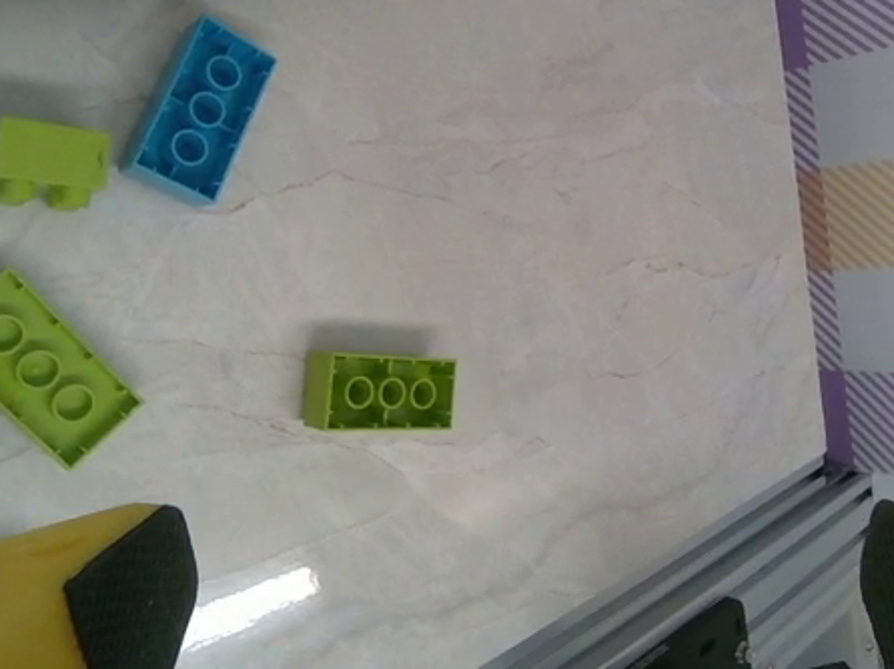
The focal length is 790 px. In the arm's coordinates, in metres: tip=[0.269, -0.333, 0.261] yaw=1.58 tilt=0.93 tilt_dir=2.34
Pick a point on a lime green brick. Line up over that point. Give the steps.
Lime green brick: at (357, 391)
Going straight down, the gripper lands at: (37, 422)
Offset right in the image ≈ 0.115 m
Offset up in the image ≈ 0.007 m
Image right, in the arm's axes = (cos(yaw), sin(yaw)) = (cos(1.58), sin(1.58)) = (-0.009, 1.000)
Image up, in the arm's axes = (-sin(yaw), cos(yaw)) = (-1.000, -0.009)
Move = offset right · image right + offset up · image up = 0.115 · (-0.009, 1.000) + 0.007 · (-1.000, -0.009) = (-0.008, 0.115) m
New position = tip + move = (0.269, -0.333) + (-0.008, 0.115) = (0.261, -0.218) m
Distance to move = √((-0.008)² + 0.115²) = 0.115 m
Lined up before the move (within 0.02 m)? 0.115 ≥ 0.02, so no
